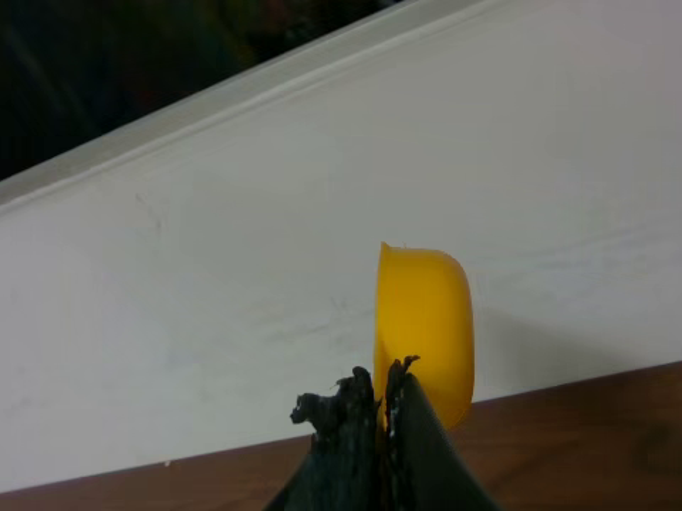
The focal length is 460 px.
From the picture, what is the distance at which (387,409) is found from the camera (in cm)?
8.5

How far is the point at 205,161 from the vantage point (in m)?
0.399

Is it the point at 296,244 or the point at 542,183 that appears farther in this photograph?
the point at 296,244

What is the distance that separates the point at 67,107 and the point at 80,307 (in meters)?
1.087

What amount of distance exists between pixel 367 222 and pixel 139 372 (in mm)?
319

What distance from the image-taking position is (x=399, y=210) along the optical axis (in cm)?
39.0

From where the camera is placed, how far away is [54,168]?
1.517 ft

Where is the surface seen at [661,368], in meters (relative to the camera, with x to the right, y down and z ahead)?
(0.305, 0.108, 0.417)

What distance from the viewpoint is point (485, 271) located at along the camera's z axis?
1.322ft

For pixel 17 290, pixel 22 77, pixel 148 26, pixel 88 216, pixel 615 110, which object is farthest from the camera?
pixel 148 26

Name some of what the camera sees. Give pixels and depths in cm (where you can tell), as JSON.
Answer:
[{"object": "yellow scoop", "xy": [426, 334]}, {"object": "white wall", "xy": [631, 169], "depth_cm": 34.4}]

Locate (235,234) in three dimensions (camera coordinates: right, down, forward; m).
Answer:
(-0.095, -0.019, 0.427)

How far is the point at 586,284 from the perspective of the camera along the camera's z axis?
15.52 inches

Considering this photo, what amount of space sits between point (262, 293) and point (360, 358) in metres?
0.119

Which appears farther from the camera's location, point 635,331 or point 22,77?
point 22,77

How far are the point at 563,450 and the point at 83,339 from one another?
49.7 centimetres

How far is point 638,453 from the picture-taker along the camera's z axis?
0.363 m

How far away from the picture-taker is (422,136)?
1.177 ft
